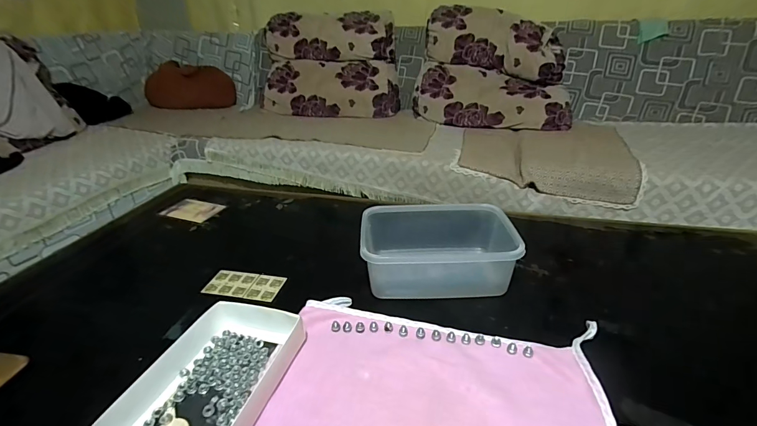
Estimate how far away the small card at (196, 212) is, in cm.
82.7
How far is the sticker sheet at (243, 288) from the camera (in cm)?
60.2
